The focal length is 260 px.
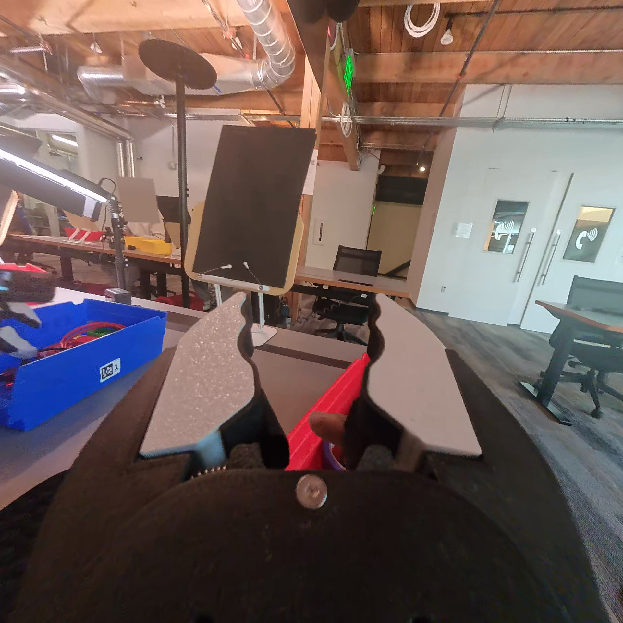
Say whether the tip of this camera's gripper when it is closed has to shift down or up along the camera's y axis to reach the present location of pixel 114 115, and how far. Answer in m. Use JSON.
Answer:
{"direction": "up", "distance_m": 3.428}

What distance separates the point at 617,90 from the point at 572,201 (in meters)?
1.35

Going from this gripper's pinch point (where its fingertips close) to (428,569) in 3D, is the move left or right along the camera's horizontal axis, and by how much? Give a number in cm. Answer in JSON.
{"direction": "right", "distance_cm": 1.9}

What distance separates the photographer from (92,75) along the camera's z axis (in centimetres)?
339.8

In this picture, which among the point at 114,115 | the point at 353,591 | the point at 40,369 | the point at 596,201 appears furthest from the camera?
the point at 114,115

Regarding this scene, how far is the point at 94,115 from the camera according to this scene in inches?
170.99

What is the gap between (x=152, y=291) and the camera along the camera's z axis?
9.368 feet

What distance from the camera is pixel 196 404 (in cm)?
7.1

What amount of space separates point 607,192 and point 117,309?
231.84 inches

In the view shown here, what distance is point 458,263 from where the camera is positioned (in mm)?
4417

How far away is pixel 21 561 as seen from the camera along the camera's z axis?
212mm

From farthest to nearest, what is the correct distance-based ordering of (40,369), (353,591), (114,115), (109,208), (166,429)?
(114,115), (109,208), (40,369), (166,429), (353,591)

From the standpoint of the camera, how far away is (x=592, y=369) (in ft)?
7.15

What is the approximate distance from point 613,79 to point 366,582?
5.31 metres

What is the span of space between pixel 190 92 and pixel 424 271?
4262 millimetres

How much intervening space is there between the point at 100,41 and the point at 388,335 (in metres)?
5.88

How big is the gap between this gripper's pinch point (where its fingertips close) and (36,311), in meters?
0.65

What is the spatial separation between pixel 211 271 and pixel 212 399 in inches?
28.91

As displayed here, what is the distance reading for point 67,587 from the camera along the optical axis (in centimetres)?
4.1

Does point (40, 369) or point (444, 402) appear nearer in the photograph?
point (444, 402)

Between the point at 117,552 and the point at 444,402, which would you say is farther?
the point at 444,402

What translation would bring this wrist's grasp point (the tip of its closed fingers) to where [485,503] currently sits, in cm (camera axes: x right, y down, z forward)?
(3.5, 4.6, -9.3)

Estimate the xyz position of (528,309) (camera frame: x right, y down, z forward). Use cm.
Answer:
(356.0, -4.0, 428.3)

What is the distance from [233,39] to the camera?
2771 mm

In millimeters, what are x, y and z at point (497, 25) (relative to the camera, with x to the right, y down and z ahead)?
(2010, -3092, 2829)

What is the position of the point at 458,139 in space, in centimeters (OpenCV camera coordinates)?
(224.6, -262.9, 399.9)
